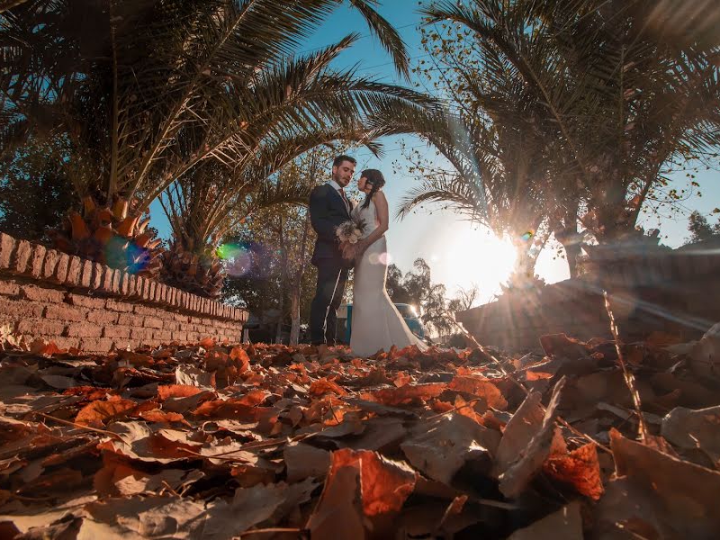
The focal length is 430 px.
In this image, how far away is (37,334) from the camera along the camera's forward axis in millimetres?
2552

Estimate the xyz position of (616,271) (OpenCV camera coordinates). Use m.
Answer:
(1.73, 0.01, 2.93)

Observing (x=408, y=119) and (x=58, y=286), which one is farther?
(x=408, y=119)

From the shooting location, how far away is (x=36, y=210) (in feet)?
45.5

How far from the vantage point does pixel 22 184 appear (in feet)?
44.0

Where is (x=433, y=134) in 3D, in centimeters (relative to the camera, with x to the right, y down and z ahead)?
(98, -182, 581)

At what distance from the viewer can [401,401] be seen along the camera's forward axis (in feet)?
3.21

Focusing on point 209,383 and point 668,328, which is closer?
point 209,383

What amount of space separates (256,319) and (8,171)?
1216 centimetres

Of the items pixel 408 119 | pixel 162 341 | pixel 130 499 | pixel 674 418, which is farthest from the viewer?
pixel 408 119

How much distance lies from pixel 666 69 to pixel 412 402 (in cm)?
438

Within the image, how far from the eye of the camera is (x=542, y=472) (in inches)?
21.1

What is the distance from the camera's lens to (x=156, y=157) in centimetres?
459

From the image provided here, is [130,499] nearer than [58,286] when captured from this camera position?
Yes

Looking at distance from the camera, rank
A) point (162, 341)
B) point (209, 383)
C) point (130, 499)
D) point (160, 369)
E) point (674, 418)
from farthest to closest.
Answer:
point (162, 341)
point (160, 369)
point (209, 383)
point (674, 418)
point (130, 499)

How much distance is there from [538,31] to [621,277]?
2872 mm

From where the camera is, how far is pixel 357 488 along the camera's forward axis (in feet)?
1.57

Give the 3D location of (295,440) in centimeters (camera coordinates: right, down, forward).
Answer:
(-11, 30, 75)

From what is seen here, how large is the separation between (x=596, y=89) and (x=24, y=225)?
659 inches

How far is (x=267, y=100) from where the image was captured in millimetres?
4843

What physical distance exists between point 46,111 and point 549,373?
4674 millimetres

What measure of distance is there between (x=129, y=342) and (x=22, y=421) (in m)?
3.02

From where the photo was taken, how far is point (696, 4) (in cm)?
329
